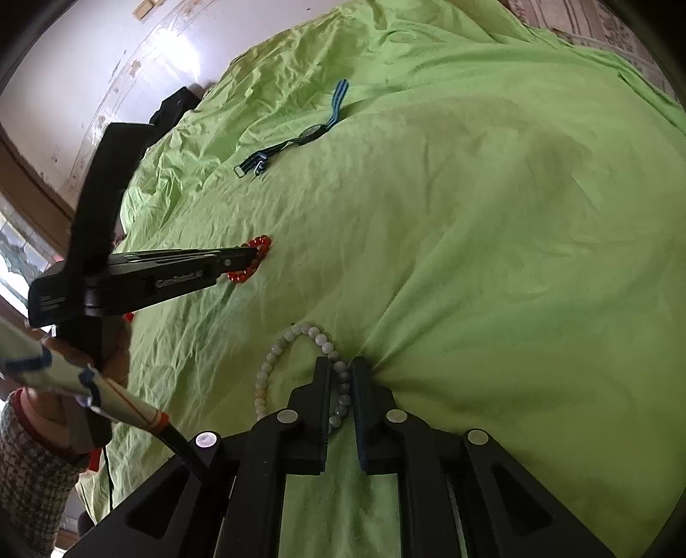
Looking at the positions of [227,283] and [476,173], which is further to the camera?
[227,283]

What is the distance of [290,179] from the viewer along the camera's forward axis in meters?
0.264

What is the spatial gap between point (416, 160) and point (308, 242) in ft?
0.321

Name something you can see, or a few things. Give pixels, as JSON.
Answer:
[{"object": "pale bead bracelet", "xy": [296, 361]}]

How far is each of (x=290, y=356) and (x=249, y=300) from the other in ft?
0.218

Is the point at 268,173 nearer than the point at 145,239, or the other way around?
the point at 268,173

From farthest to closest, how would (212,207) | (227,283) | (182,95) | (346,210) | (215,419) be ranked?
(182,95), (212,207), (227,283), (346,210), (215,419)

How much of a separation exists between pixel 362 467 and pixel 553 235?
0.120 m

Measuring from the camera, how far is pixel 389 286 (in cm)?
12.5

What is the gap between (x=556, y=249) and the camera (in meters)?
0.083

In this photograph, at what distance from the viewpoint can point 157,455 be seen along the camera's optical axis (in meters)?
0.137

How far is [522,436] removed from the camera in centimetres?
6.0

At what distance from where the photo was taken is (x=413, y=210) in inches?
5.57

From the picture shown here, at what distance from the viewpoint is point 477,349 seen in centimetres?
8.6

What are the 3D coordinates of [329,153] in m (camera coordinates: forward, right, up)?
(0.253, -0.010, 0.153)

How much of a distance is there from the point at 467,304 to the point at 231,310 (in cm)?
15.8

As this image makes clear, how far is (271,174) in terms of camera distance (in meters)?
0.296

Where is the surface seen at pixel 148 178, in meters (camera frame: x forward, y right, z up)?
(0.534, -0.524, 0.324)
